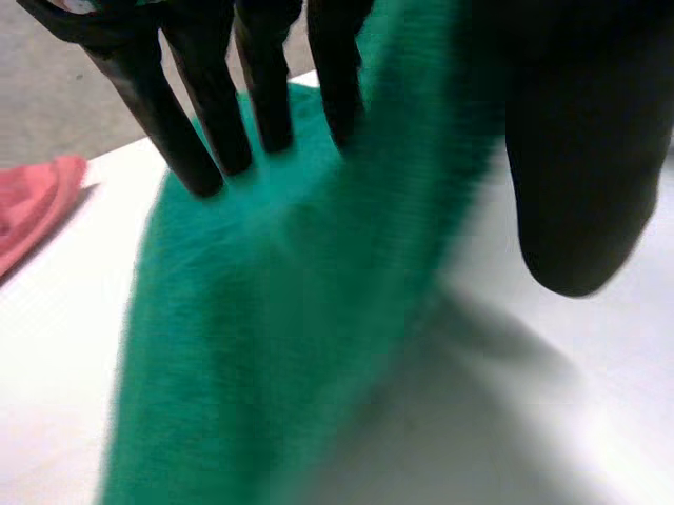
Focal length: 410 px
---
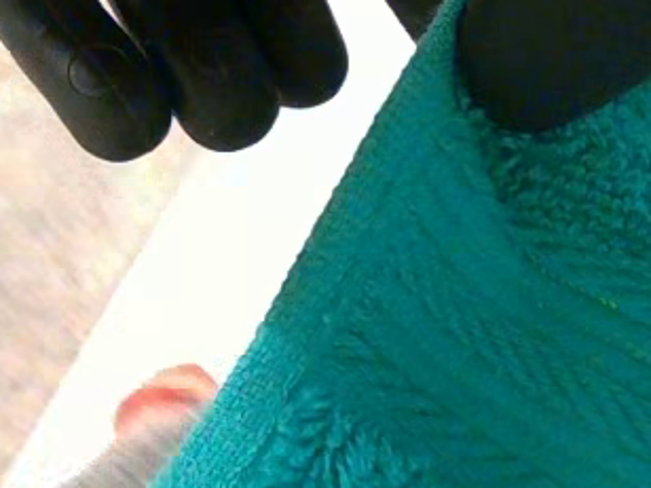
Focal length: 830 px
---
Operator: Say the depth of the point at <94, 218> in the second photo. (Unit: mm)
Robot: From the lens, the point at <94, 218> in the second photo is about 552 millimeters away.
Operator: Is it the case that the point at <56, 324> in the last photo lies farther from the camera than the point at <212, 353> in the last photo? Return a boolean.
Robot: true
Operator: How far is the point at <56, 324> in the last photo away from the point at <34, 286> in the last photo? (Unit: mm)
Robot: distance from the point at <56, 324> in the last photo to the point at <34, 286> in the last photo is roughly 30 millimeters
